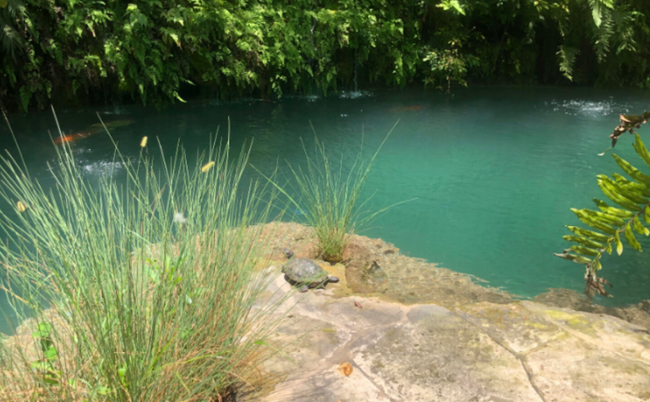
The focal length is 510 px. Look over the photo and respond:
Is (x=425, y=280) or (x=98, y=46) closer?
(x=425, y=280)

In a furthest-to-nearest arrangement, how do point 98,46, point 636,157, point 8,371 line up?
point 98,46 > point 636,157 > point 8,371

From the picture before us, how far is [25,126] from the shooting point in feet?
20.0

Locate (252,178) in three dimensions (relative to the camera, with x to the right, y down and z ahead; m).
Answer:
(-0.63, -0.19, 4.39)

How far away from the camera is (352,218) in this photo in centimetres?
348

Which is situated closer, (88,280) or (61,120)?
(88,280)

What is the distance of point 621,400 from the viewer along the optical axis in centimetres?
171

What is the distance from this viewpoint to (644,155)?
2060 mm

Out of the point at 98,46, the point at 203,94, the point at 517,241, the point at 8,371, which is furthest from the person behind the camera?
the point at 203,94

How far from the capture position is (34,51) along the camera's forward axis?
610 centimetres

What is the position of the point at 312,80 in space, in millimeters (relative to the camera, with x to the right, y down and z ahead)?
(-207, -1919, 8091)

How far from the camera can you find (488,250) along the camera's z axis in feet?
11.4

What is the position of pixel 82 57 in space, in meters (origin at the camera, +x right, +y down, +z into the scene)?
(-3.10, -1.84, 6.32)

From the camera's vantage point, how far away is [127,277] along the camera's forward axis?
4.49 feet

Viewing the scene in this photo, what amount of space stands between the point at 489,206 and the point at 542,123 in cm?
305

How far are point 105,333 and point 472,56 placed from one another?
8.35 m

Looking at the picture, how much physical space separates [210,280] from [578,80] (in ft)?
29.6

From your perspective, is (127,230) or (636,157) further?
(636,157)

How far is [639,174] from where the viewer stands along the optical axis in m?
2.14

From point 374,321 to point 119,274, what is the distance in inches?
47.6

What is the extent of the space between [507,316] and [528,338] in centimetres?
22

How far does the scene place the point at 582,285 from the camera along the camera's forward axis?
302 centimetres

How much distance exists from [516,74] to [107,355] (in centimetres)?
920
